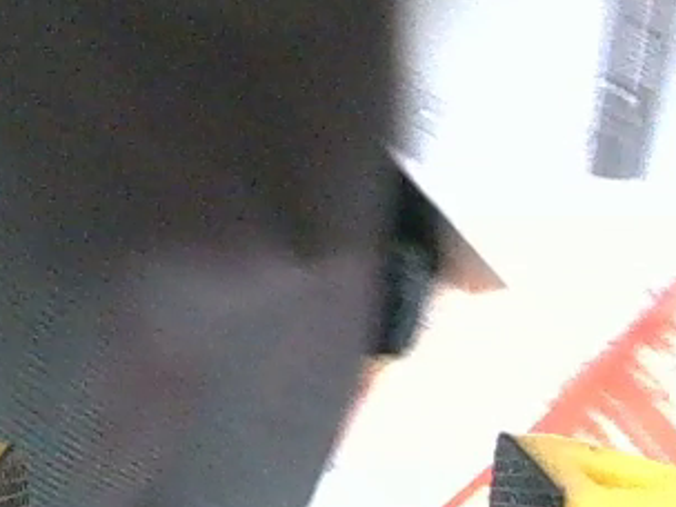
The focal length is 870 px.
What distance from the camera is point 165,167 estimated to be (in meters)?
0.146

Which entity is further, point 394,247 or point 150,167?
point 394,247

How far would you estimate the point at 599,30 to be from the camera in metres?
0.161

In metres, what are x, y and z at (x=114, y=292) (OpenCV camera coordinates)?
(-0.036, 0.006, 0.140)

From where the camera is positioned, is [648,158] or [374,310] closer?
[648,158]

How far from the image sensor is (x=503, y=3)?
172 mm

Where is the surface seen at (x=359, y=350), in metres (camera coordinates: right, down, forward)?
(0.004, 0.020, 0.186)

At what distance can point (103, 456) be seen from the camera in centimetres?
15.2

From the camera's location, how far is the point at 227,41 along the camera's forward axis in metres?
0.160

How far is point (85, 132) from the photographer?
0.136m

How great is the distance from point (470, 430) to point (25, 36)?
155 mm

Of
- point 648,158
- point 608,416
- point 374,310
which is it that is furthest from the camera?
point 608,416

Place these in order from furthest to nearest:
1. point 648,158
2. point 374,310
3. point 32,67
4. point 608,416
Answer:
point 608,416, point 374,310, point 648,158, point 32,67

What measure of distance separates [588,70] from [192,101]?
0.241 feet

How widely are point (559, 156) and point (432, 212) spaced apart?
0.033 m

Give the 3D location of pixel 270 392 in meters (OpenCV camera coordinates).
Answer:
(-0.014, 0.027, 0.177)

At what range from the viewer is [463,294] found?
226 millimetres

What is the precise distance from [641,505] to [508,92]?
0.110m

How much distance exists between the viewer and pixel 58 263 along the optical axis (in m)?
0.133

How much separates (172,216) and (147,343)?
0.022 meters

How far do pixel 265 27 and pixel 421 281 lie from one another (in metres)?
0.068

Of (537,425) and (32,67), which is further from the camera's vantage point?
(537,425)

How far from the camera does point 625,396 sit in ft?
0.678
